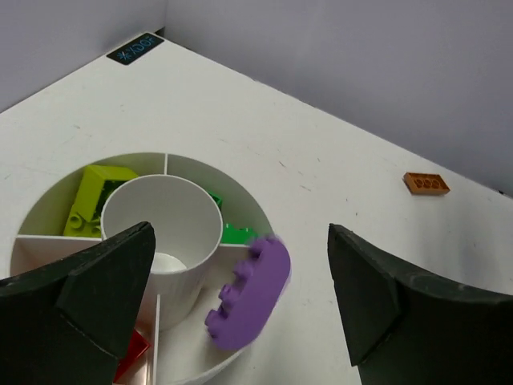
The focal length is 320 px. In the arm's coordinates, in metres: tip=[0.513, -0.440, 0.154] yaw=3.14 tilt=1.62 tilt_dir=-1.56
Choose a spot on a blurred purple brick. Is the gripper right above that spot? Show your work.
Blurred purple brick: pixel (248, 293)
Going straight down, the gripper lands at: (196, 328)
Error right in the picture ≈ 0.016 m
Error up in the picture ≈ -0.011 m, ignoring height (the point only appears above the landing spot because of the viewpoint)
Picture right, in the arm's axes = (cos(yaw), sin(yaw)) = (cos(3.14), sin(3.14)) = (-1.000, 0.002)
Picture up, in the arm's axes = (-sin(yaw), cos(yaw)) = (-0.002, -1.000)
Move = error right * picture right + error up * picture up = 0.016 * (-1.000, 0.002) + (-0.011) * (-0.002, -1.000) = (-0.016, 0.011) m
New position = tip + move = (0.513, -0.440) + (-0.016, 0.011) = (0.497, -0.429) m
Distance to move = sqrt((-0.016)^2 + 0.011^2) = 0.019 m
Lined up (within 0.02 m)? 0.019 < 0.02, so yes
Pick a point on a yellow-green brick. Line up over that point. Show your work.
Yellow-green brick: pixel (92, 196)
Going straight down, the gripper lands at: (196, 328)
Error right in the picture ≈ -0.085 m
Error up in the picture ≈ 0.045 m
Picture right, in the arm's axes = (cos(yaw), sin(yaw)) = (cos(3.14), sin(3.14)) = (-1.000, 0.002)
Picture up, in the arm's axes = (-sin(yaw), cos(yaw)) = (-0.002, -1.000)
Move = error right * picture right + error up * picture up = -0.085 * (-1.000, 0.002) + 0.045 * (-0.002, -1.000) = (0.085, -0.045) m
New position = tip + move = (0.513, -0.440) + (0.085, -0.045) = (0.598, -0.485) m
Distance to move = sqrt(0.085^2 + (-0.045)^2) = 0.096 m
Already lined up (within 0.02 m)? 0.096 >= 0.02, so no
